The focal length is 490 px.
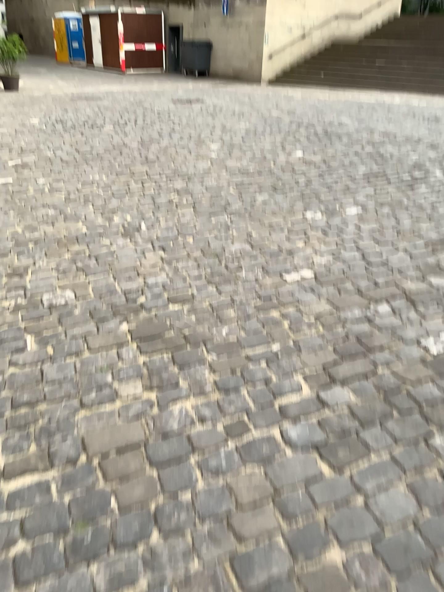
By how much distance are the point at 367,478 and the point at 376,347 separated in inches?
32.1

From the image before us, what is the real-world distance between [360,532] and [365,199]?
3.45 m

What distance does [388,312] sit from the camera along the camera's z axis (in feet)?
8.67

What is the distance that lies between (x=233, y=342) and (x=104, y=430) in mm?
779

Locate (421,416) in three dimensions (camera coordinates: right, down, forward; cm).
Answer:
(77, 48, 193)

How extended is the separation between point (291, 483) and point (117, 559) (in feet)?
1.95

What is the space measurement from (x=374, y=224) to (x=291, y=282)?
1.24 m

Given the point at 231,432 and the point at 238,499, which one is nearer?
the point at 238,499

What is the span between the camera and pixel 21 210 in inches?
160

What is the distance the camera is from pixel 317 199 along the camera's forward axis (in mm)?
4449

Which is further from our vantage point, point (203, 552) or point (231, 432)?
point (231, 432)

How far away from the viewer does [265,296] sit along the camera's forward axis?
9.27 ft

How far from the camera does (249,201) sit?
4.38 meters

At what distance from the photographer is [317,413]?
1953mm

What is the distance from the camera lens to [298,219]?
156 inches

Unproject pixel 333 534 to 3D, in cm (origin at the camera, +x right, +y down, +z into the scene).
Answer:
(33, 72, 149)

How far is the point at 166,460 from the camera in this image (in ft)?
5.76

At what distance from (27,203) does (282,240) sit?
2.23 metres

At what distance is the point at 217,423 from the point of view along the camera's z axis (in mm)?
1910

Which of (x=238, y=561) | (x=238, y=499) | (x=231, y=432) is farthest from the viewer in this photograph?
(x=231, y=432)

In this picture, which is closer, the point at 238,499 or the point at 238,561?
the point at 238,561

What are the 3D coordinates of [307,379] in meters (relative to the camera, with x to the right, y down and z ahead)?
(0.37, 0.37, 2.14)

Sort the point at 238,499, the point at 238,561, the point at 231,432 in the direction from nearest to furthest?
the point at 238,561 → the point at 238,499 → the point at 231,432
